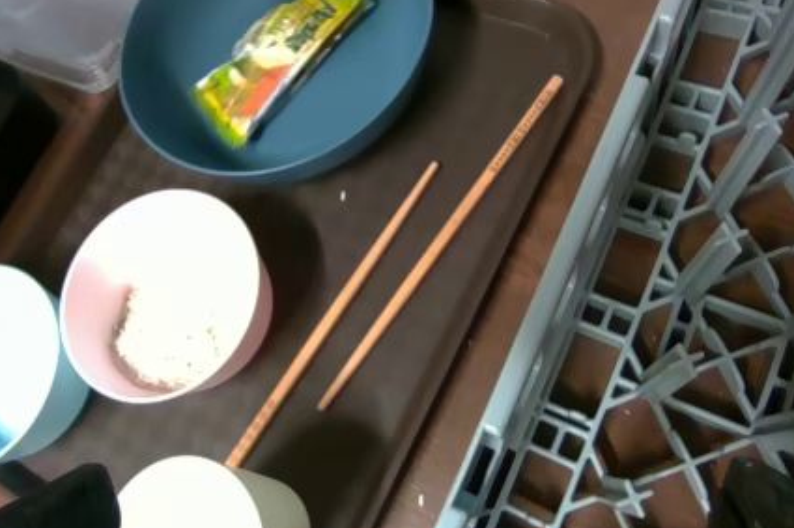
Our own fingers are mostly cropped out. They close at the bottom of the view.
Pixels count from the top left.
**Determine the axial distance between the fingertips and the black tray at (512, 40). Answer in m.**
It's 0.342 meters.

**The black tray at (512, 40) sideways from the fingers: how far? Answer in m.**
Best guess: 0.065 meters right.

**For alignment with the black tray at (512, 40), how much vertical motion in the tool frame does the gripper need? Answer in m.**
The black tray at (512, 40) is 0.058 meters up.

